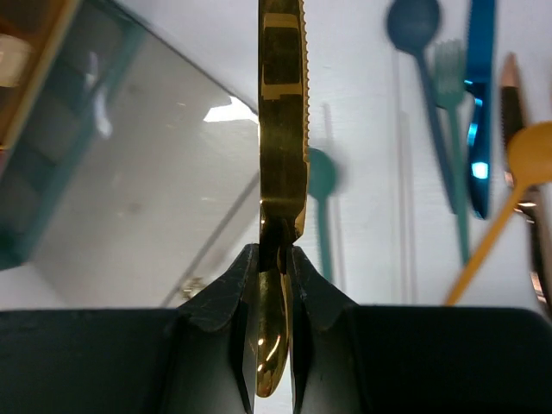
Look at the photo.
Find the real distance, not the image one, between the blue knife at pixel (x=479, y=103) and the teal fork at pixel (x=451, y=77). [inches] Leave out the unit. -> 1.2
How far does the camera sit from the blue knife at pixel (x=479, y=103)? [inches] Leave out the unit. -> 10.2
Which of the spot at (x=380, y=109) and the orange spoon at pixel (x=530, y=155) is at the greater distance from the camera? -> spot at (x=380, y=109)
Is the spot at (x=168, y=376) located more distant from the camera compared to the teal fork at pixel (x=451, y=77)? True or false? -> false
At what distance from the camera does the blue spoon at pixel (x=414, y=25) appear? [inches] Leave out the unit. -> 10.2
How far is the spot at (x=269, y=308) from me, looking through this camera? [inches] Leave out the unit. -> 5.1
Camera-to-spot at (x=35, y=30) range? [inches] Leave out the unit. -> 10.2
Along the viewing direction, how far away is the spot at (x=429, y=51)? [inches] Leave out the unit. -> 10.6
